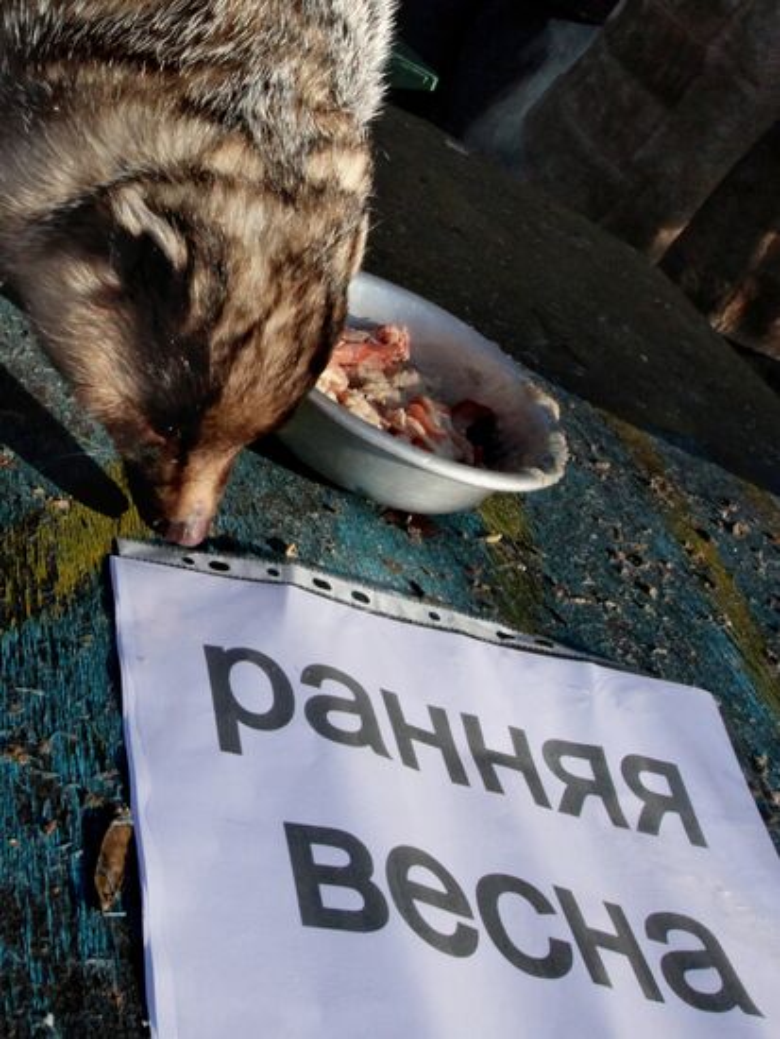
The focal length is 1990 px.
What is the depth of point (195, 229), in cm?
93.7
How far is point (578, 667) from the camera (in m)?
1.033
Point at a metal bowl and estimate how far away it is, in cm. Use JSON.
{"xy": [456, 380], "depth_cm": 112.5}
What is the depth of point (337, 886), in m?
0.846
